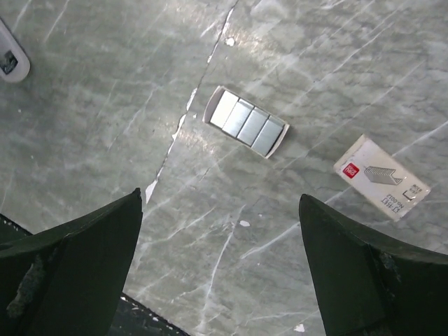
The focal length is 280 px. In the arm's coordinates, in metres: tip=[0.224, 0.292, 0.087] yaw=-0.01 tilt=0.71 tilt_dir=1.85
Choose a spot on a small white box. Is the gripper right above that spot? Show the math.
Small white box: pixel (371, 171)
Spot straight below the gripper: (246, 171)
Gap right in the picture ≈ 0.089 m
Gap up in the picture ≈ 0.008 m
Picture right, in the arm's axes = (cos(yaw), sin(yaw)) = (cos(-0.01), sin(-0.01)) = (1.000, -0.010)
Picture up, in the arm's axes = (-sin(yaw), cos(yaw)) = (0.010, 1.000)
Move = gap right × picture right + gap up × picture up = 0.089 × (1.000, -0.010) + 0.008 × (0.010, 1.000) = (0.089, 0.007) m
New position = tip + move = (0.224, 0.292) + (0.089, 0.007) = (0.313, 0.299) m
Distance to move = √(0.089² + 0.007²) = 0.089 m
Lined up (within 0.02 m)? 0.089 ≥ 0.02, so no
